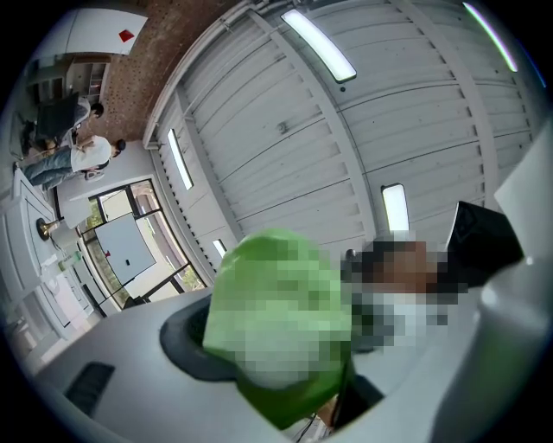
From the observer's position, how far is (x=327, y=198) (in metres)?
1.50

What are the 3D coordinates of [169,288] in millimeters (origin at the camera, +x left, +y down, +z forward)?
(2742, 1697, 2502)

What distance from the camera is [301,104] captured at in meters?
1.17

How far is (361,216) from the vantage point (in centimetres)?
137.6

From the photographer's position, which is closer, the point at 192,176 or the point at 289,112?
the point at 289,112

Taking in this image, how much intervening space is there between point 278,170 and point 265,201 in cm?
47.1

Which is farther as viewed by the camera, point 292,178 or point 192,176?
point 192,176

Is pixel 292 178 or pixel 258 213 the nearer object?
pixel 292 178

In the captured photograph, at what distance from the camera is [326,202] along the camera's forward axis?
152.0 centimetres

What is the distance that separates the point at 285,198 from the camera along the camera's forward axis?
171.0cm

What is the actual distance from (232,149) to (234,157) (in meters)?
0.12

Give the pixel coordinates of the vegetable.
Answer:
(276, 311)

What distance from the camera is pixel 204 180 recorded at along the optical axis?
1905mm

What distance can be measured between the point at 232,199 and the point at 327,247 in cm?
167.7

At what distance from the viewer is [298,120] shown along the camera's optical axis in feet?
4.15

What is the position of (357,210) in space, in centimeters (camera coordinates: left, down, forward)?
(-93.2, -12.6, 140.4)

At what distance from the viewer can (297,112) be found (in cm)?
122.7

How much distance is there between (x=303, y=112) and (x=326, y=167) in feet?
2.24
